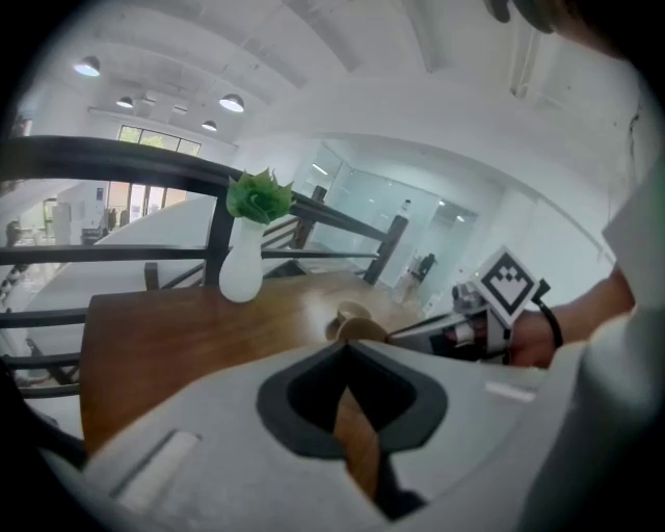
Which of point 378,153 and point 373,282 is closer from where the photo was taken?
point 373,282

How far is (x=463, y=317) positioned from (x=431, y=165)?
3.967m

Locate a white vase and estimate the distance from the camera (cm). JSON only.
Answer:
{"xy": [241, 271], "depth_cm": 32.2}

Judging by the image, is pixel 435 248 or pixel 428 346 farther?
pixel 435 248

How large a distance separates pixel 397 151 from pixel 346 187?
172.6 cm

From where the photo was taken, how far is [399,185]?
11.862 feet

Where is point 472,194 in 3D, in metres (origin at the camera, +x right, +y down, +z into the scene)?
(2.819, -1.479, 2.588)

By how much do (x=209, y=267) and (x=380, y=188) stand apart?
14.018 feet

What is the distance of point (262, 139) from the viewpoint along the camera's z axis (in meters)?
3.551

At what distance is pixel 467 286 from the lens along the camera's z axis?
0.182m

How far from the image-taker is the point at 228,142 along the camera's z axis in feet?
13.127

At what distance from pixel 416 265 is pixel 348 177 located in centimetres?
325.8

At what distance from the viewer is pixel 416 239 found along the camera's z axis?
11.527 feet

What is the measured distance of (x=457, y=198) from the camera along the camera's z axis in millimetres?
2835

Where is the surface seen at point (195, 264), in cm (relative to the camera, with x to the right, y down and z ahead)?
(-168.2, 0.4, 145.7)

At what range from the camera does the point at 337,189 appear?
13.814ft

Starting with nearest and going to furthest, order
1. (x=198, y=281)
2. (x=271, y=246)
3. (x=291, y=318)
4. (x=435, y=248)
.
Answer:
(x=291, y=318) < (x=198, y=281) < (x=271, y=246) < (x=435, y=248)

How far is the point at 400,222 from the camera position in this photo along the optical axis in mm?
1745
